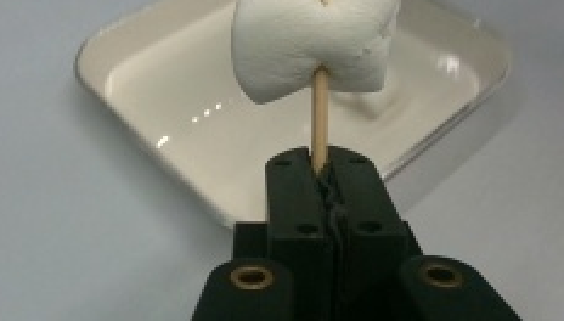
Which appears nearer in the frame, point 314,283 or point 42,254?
point 314,283

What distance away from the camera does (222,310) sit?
66 mm

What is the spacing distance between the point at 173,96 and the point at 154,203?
0.059 m

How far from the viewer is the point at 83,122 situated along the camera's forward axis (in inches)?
9.29

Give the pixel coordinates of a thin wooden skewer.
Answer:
(314, 122)

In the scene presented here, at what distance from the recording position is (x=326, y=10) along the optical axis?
0.101 m

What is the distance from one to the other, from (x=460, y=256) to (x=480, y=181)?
0.118ft

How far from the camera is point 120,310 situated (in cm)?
17.6

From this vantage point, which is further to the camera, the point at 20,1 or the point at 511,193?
the point at 20,1

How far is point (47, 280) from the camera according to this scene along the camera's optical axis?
0.185 metres

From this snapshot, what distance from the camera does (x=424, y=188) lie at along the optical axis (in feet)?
0.672

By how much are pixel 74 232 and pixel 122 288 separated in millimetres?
33

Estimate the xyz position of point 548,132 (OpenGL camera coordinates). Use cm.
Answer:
(11.0, 1.1, -22.1)

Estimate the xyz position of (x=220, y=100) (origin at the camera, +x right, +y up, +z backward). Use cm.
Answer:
(-2.8, 2.7, -23.9)

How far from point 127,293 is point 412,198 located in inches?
4.32

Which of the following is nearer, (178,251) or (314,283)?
(314,283)

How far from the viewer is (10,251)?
19.3 cm

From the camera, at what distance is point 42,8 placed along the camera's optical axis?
297mm
